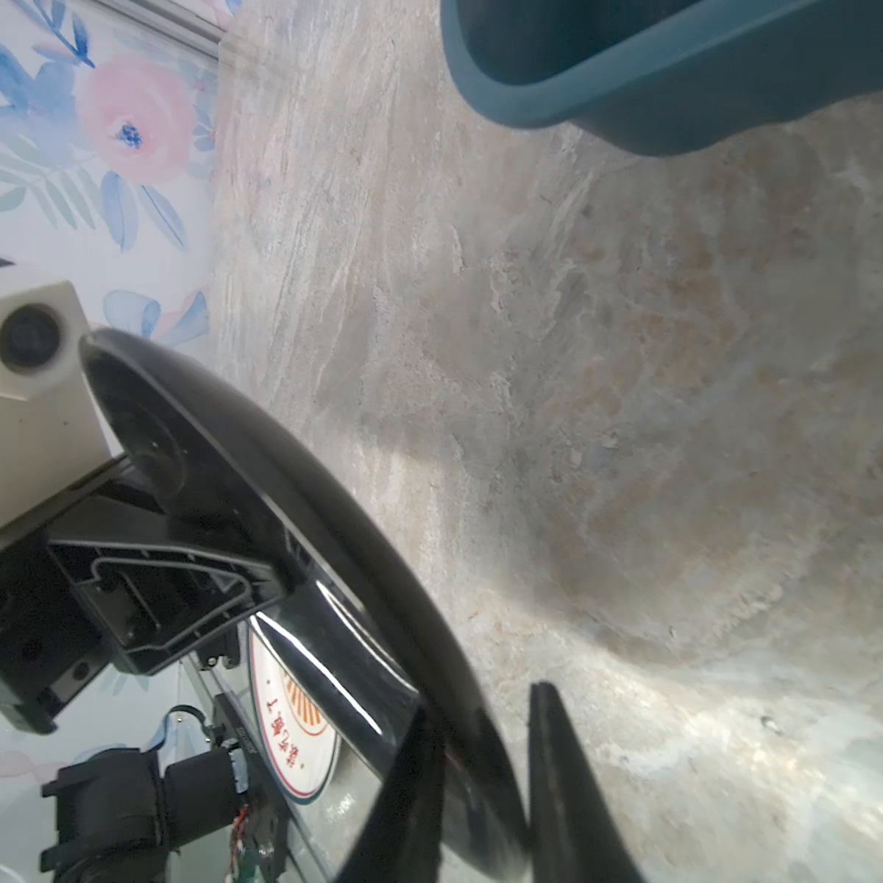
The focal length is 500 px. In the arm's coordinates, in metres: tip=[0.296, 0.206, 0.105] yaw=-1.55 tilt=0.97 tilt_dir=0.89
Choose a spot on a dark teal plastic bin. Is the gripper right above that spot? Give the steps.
Dark teal plastic bin: at (667, 75)
Spot straight below the gripper: (705, 635)
Gap right in the image ≈ 0.032 m (measured parallel to the ground, though from here the point appears left of the landing spot)
Gap up in the image ≈ 0.115 m
Image right, in the arm's axes = (cos(yaw), sin(yaw)) = (cos(-1.55), sin(-1.55)) = (0.021, -1.000)
Image up, in the arm's axes = (-sin(yaw), cos(yaw)) = (1.000, 0.021)
Move = gap right · image right + gap up · image up = 0.032 · (0.021, -1.000) + 0.115 · (1.000, 0.021) = (0.116, -0.030) m
New position = tip + move = (0.296, 0.206) + (0.116, -0.030) = (0.412, 0.176) m
Length of the move = √(0.116² + (-0.030)²) = 0.120 m
Lined up (within 0.02 m)? 0.120 ≥ 0.02, so no
